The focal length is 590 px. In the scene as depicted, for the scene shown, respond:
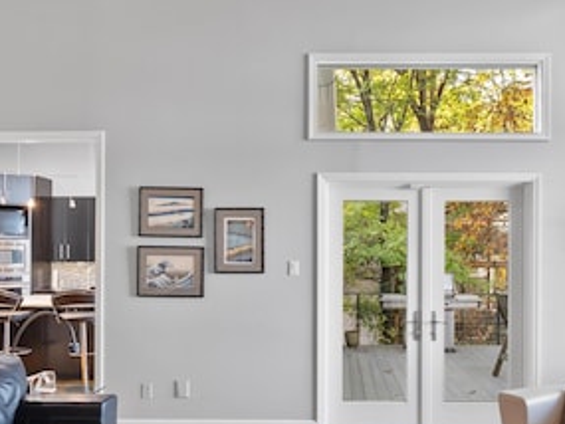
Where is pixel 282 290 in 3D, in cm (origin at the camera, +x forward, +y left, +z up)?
(471, -1, -64)

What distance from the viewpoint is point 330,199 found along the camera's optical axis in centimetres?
484

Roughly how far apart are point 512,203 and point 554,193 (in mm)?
335

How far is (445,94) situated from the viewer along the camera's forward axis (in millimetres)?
4836

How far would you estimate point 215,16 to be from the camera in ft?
16.2

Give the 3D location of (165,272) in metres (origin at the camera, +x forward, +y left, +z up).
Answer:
(4.81, 0.93, -0.50)

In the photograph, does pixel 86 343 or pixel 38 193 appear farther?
pixel 38 193

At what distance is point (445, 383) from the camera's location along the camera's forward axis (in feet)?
15.2

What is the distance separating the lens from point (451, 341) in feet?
15.3

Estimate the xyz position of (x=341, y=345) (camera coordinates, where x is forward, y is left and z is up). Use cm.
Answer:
(476, -51, -112)

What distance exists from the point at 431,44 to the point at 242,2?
61.4 inches

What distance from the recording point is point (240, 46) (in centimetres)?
490

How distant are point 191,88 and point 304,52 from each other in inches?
37.7

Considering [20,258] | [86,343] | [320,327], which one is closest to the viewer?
[320,327]

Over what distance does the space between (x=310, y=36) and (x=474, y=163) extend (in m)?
1.68

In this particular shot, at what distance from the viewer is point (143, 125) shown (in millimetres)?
4931

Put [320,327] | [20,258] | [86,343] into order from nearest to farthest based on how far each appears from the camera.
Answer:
[320,327] → [86,343] → [20,258]

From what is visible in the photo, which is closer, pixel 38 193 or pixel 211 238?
pixel 211 238

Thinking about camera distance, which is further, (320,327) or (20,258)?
(20,258)

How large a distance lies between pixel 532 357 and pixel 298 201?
2.25 metres

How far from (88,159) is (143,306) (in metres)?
5.58

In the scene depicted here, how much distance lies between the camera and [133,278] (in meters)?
4.84

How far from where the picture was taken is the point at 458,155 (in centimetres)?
466
